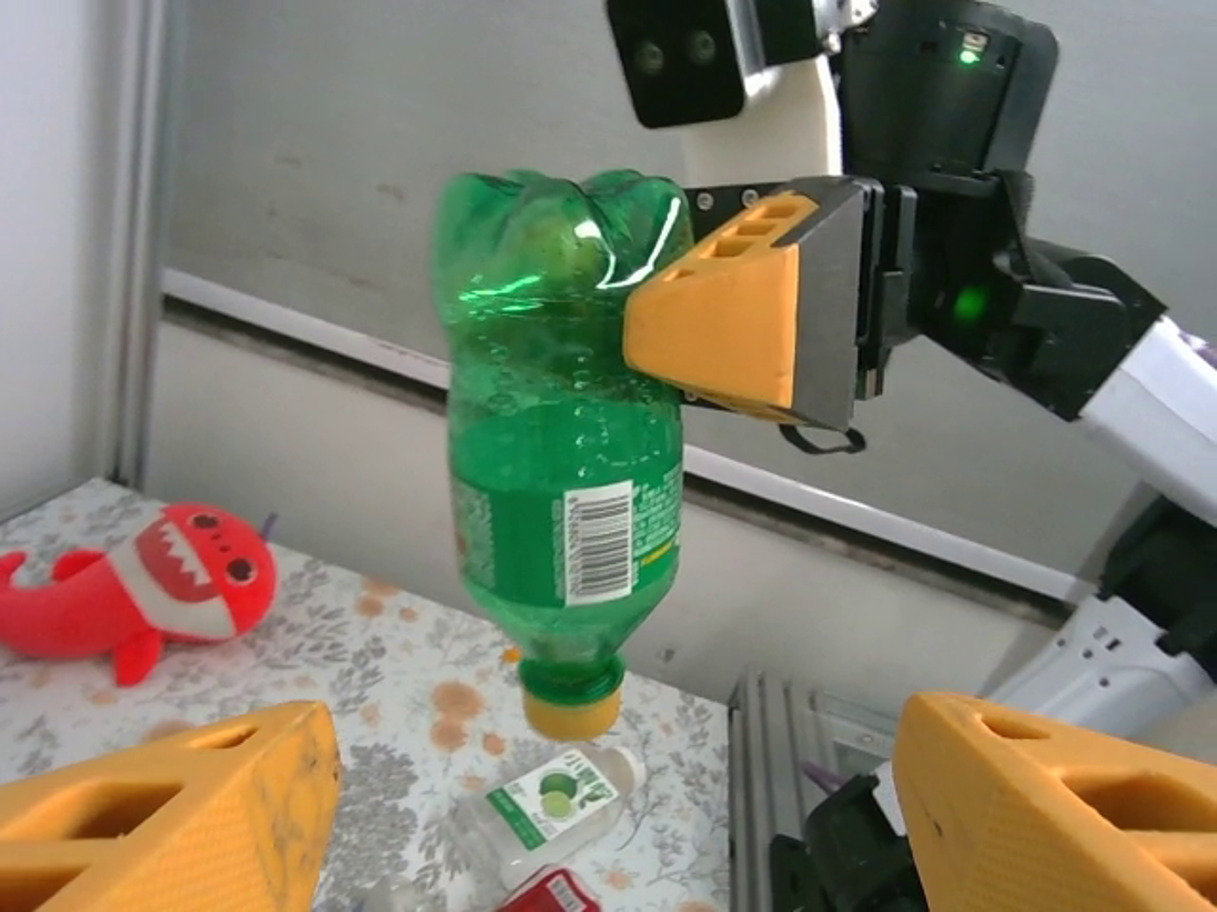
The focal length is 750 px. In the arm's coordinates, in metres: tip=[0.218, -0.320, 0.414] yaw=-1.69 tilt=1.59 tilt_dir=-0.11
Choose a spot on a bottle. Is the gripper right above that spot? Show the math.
Bottle: at (561, 475)
Spot straight below the gripper: below the image
Offset right in the image ~ -0.010 m
Offset up in the image ~ 0.084 m
Image right, in the arm's axes = (cos(yaw), sin(yaw)) = (cos(-1.69), sin(-1.69)) = (-0.119, -0.993)
Image up, in the arm's axes = (-sin(yaw), cos(yaw)) = (0.993, -0.119)
Move = offset right * image right + offset up * image up = -0.010 * (-0.119, -0.993) + 0.084 * (0.993, -0.119) = (0.085, 0.000) m
New position = tip + move = (0.218, -0.320) + (0.085, 0.000) = (0.303, -0.320) m
Length of the move = sqrt(0.085**2 + 0.000**2) = 0.085 m
Lined up (within 0.02 m)? 0.085 >= 0.02, so no
